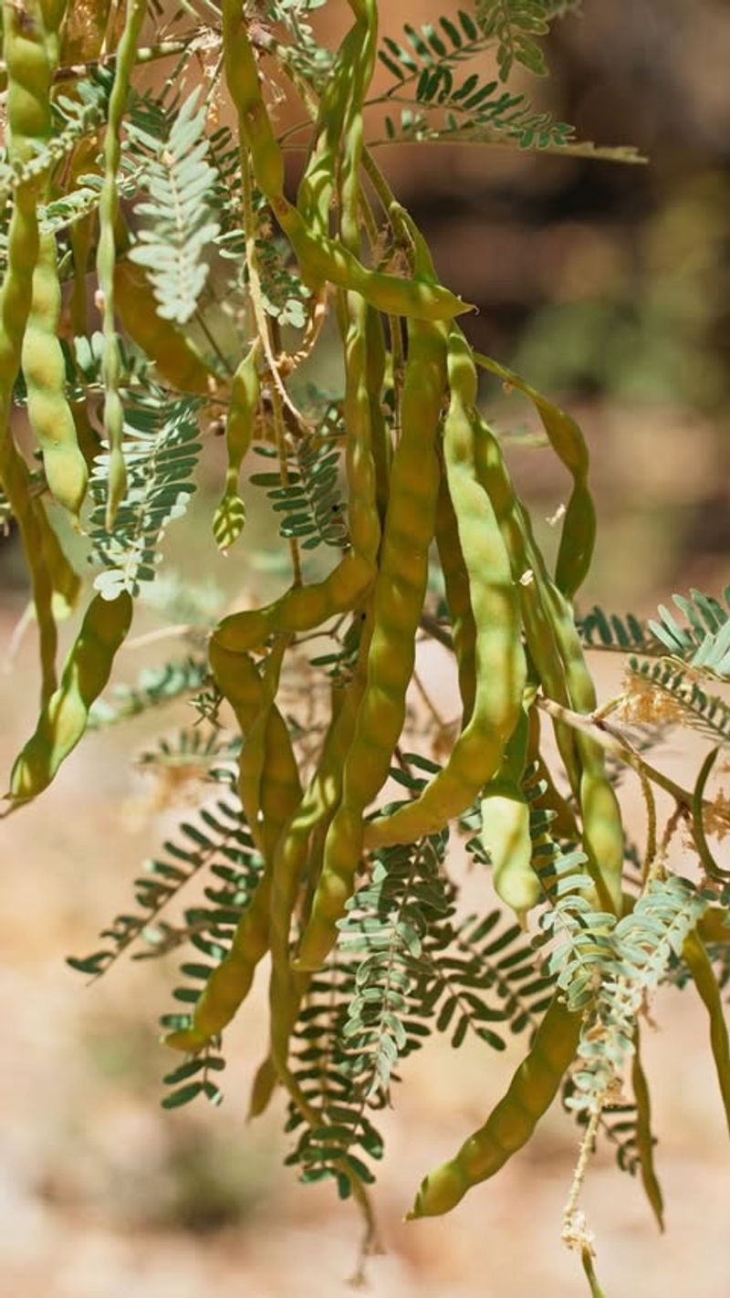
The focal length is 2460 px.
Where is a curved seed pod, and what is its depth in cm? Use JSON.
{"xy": [385, 633], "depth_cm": 55.7}
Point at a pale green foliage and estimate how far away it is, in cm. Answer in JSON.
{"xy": [175, 209], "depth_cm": 54.1}
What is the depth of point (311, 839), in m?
0.589
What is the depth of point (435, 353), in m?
0.553
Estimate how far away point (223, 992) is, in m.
0.612
